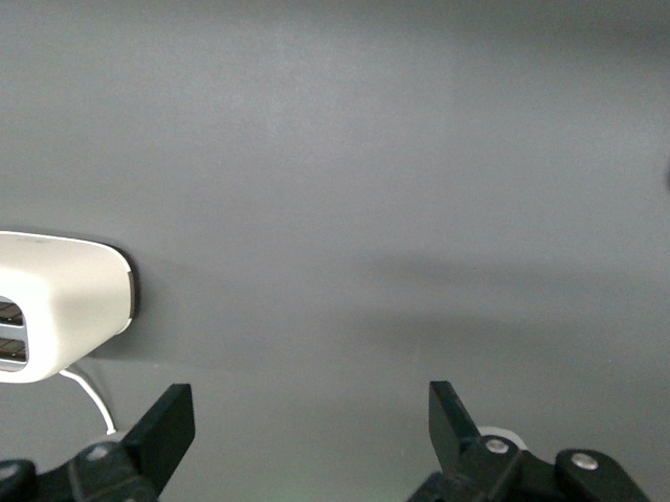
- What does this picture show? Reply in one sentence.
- A white toaster with a white cord sits at the left on a plain grey surface, with black gripper fingers at the bottom.
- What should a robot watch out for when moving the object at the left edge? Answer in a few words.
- Avoid snagging its cord
- How much does the wrist need to advance for the fingertips to be even with the white appliance at <59, 303>? Reply in plain English.
- Around 0.259 m to go.
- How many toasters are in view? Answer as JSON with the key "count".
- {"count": 1}
